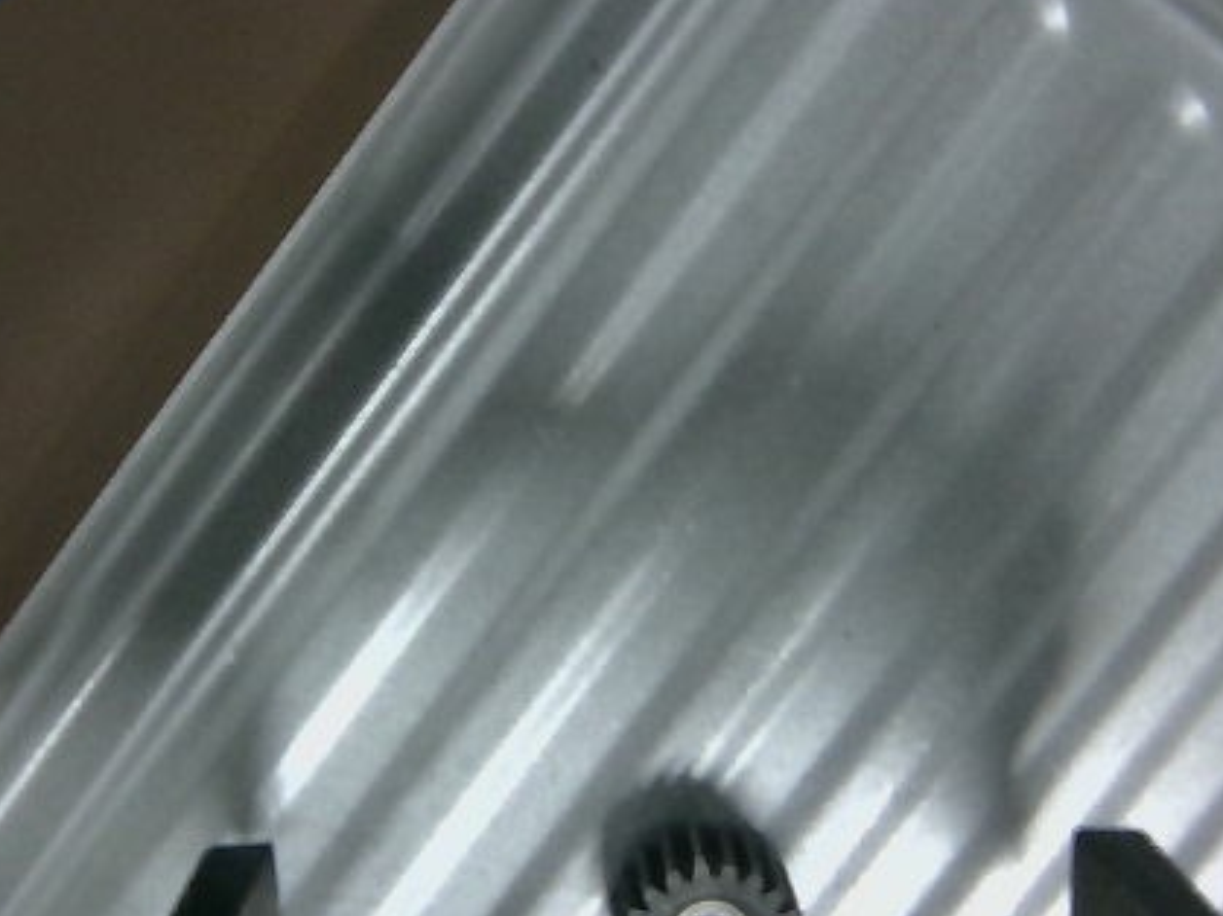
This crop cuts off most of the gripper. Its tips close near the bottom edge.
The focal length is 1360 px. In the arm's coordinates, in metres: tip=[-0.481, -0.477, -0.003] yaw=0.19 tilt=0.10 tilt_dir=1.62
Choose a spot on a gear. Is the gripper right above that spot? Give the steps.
Gear: at (707, 911)
Where the gripper would land: (666, 873)
Offset right in the image ≈ 0.004 m
Offset up in the image ≈ -0.001 m
Image right, in the arm's axes = (cos(yaw), sin(yaw)) = (cos(0.19), sin(0.19)) = (0.982, 0.189)
Image up, in the arm's axes = (-sin(yaw), cos(yaw)) = (-0.189, 0.982)
Move = offset right × image right + offset up × image up = 0.004 × (0.982, 0.189) + (-0.001) × (-0.189, 0.982) = (0.004, 0.000) m
Target = tip + move = (-0.481, -0.477) + (0.004, 0.000) = (-0.477, -0.477) m
Distance to move = √(0.004² + 0.000²) = 0.004 m
Lined up (within 0.02 m)? 0.004 < 0.02, so yes
